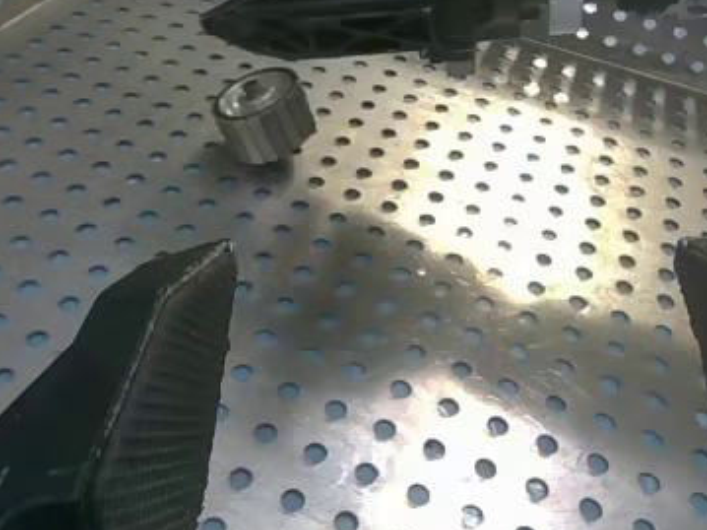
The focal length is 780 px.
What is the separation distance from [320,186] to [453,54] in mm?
81

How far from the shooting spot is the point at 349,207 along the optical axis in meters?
0.281

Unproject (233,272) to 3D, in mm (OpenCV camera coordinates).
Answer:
(-16, 1, 105)

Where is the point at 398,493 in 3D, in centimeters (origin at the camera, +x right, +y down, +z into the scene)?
(1.2, 5.9, 20.7)

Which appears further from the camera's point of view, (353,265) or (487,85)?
(487,85)

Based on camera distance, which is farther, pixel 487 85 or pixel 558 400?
pixel 487 85

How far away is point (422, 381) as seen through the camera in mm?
231

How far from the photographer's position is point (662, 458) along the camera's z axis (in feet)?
0.727

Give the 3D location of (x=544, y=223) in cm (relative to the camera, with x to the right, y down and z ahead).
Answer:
(7.1, -1.6, 28.7)

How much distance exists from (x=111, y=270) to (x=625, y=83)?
0.250m

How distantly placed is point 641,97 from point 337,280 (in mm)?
189

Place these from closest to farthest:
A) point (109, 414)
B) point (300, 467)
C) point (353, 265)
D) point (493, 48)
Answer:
point (109, 414)
point (300, 467)
point (353, 265)
point (493, 48)

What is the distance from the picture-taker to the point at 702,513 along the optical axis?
0.211 m

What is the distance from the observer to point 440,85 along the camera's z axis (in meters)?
0.343

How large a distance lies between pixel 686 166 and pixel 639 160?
21 mm

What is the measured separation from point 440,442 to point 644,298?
0.096 m

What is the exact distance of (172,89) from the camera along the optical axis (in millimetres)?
321

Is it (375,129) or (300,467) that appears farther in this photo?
(375,129)

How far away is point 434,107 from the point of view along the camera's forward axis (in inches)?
13.03

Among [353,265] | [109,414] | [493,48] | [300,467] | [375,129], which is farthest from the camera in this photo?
[493,48]

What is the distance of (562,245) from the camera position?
10.98 inches

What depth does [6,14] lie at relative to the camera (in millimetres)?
341

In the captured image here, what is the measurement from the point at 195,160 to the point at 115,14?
116 mm
